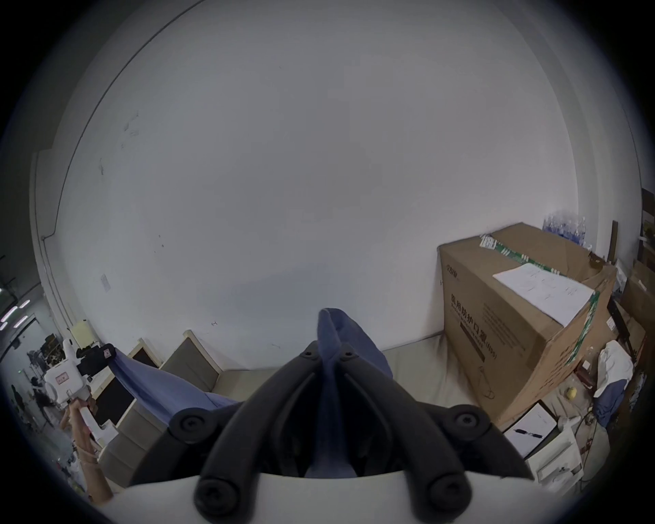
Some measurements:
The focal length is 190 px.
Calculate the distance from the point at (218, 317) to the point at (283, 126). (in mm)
I'd say 1021 millimeters.
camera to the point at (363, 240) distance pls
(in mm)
Somewhere near 779 millimeters.
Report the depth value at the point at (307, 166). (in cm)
Looks like 69.1 centimeters.
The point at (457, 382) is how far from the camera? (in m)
0.590 meters.
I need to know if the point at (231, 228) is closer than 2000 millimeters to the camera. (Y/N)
Y
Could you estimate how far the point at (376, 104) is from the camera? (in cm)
It's about 58.2 centimeters away.
